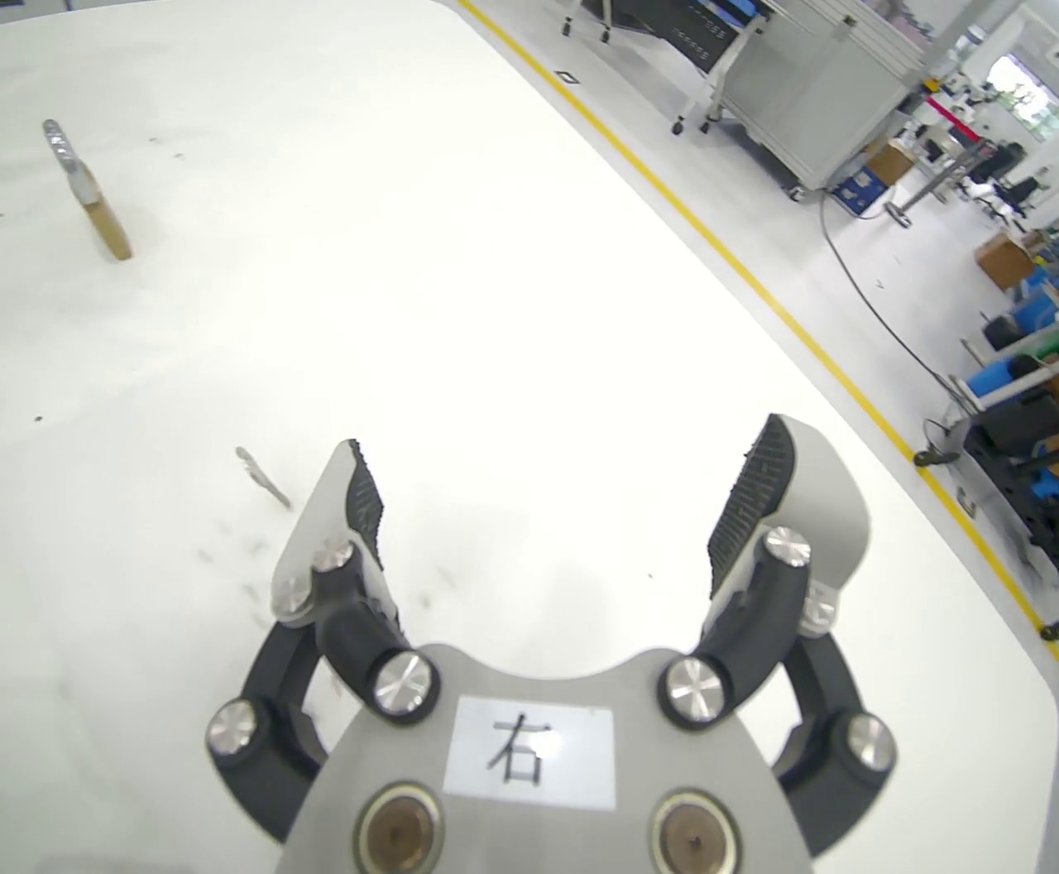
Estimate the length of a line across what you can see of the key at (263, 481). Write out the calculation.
True size ~ 3.7 cm
Opposite edges: (235, 448), (288, 509)
Size in pixels = sqrt((288 - 235)**2 + (509 - 448)**2) = 81 px
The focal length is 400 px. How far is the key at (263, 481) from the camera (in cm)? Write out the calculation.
Depth = focal length * true size / size in pixels = 400 * 3.7 / 81 = 18.3 cm
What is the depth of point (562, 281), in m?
0.293
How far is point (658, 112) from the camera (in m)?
2.484
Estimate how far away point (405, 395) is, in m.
0.215
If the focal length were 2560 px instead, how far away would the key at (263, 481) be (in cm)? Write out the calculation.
Depth = focal length * true size / size in pixels = 2560 * 3.7 / 81 = 116.9 cm
